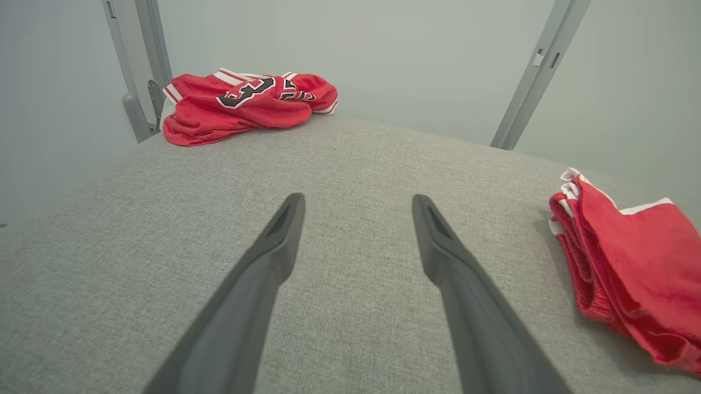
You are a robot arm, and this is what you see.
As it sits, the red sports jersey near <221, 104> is 50 mm tall.
